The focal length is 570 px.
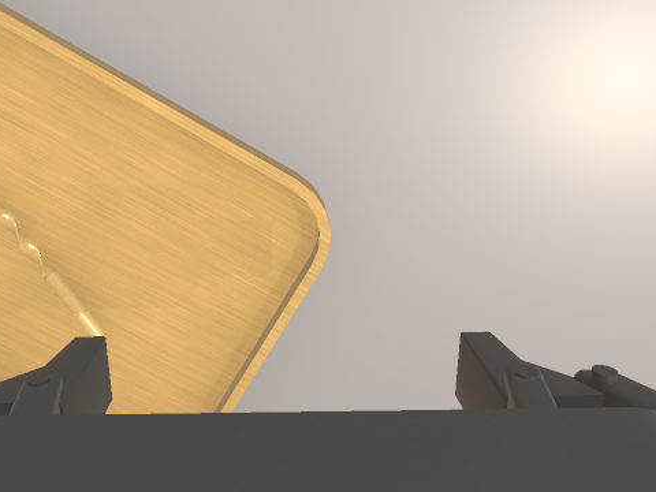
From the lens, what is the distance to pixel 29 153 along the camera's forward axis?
0.21m

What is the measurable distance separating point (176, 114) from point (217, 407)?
0.13 metres

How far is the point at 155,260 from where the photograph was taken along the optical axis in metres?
0.23

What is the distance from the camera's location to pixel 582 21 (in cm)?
21.3

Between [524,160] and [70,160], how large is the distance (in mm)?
177

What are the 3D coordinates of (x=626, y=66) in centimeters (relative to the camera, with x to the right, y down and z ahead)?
(11.1, -6.7, 21.8)

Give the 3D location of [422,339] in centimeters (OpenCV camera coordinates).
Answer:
(4.1, 4.0, 24.8)

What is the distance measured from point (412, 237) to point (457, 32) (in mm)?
79

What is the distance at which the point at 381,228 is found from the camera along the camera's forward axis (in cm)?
23.2

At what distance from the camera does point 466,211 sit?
232 millimetres

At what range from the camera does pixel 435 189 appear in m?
0.23

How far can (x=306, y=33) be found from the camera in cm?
20.8

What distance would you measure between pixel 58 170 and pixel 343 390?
0.15m

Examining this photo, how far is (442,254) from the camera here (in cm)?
23.7

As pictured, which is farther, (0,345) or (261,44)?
(0,345)

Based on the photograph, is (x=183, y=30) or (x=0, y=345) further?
(x=0, y=345)
